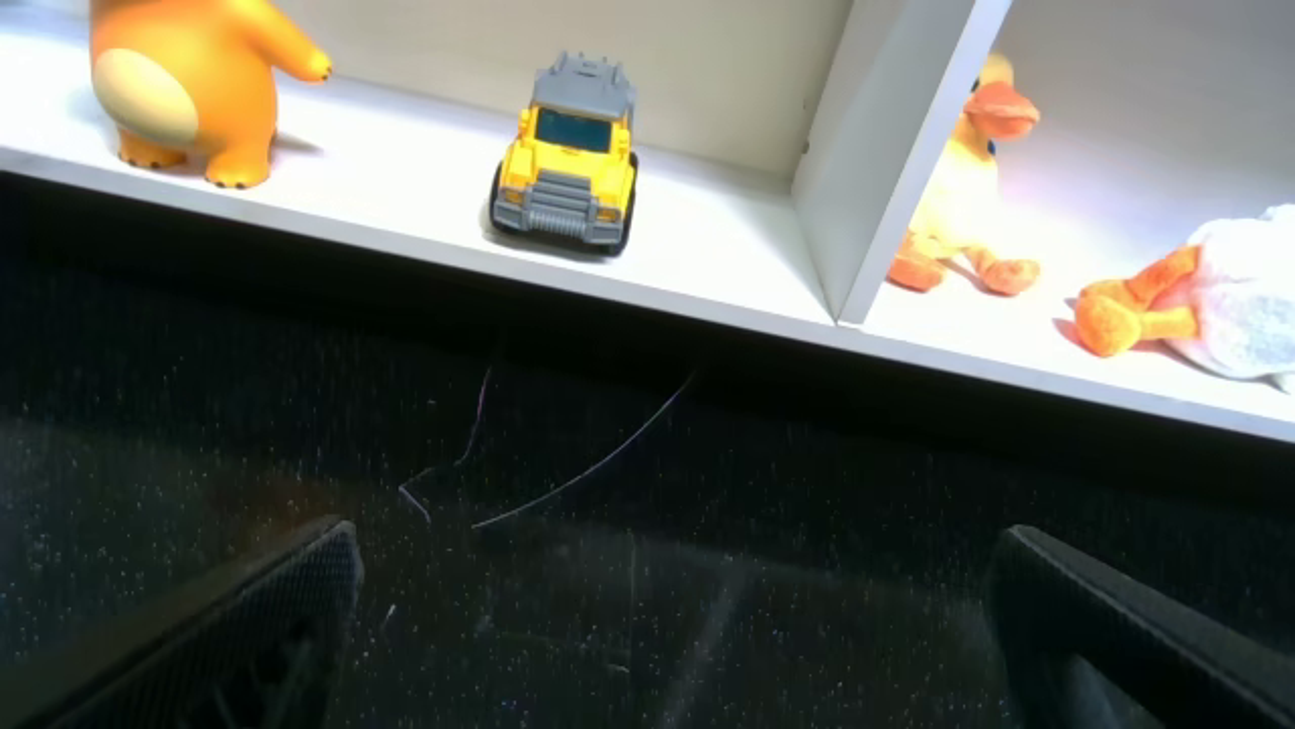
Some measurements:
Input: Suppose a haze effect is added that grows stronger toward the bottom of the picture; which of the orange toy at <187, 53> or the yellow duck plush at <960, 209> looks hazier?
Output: The yellow duck plush.
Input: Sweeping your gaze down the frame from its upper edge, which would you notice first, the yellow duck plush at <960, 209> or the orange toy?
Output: The orange toy.
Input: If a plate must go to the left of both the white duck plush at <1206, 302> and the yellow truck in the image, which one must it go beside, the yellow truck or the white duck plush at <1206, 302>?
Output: The yellow truck.
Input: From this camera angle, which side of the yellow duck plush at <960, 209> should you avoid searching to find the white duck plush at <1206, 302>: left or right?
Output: Left.
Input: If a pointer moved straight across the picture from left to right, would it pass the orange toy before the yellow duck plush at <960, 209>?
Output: Yes.
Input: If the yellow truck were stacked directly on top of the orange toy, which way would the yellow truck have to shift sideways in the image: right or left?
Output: Left.
